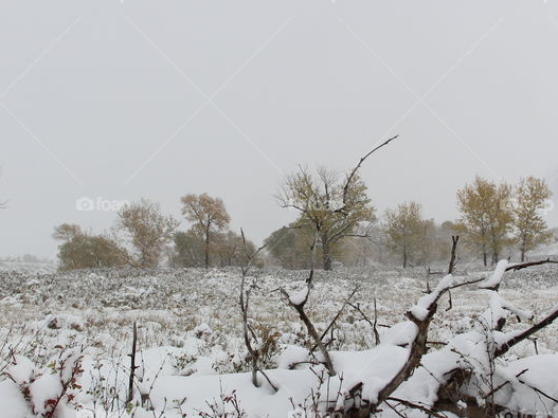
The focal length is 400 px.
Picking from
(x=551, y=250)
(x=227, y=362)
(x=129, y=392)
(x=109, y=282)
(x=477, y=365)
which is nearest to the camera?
(x=477, y=365)

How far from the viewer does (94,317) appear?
9915 mm

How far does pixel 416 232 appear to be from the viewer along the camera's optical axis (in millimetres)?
46970

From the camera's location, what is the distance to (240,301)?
4.06 m

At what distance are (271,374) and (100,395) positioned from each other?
1667 millimetres

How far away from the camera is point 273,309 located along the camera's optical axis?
12.4 metres

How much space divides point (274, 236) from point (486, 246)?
41.2 m

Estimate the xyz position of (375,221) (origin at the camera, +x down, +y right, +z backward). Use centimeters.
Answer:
(153, 1029, -4164)

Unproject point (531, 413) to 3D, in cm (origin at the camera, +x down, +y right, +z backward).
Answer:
(132, 163, -244)

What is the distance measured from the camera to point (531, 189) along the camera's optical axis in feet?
126

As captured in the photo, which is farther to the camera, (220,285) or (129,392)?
(220,285)

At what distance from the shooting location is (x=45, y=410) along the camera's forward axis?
8.52 ft

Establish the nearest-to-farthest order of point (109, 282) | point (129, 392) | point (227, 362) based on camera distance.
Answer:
point (129, 392), point (227, 362), point (109, 282)

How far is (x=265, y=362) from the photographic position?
16.8 ft

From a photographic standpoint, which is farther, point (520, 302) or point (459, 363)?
point (520, 302)

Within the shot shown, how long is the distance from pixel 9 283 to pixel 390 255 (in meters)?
45.2

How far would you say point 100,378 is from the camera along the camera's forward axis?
405cm

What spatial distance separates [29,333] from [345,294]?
10.5m

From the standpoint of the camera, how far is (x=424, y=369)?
2835 mm

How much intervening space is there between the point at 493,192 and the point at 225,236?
2949 centimetres

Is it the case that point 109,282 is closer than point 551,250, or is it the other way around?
point 109,282

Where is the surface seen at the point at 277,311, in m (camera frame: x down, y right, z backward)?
(3.13, 0.01, -11.83)

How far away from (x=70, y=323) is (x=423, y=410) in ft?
25.9
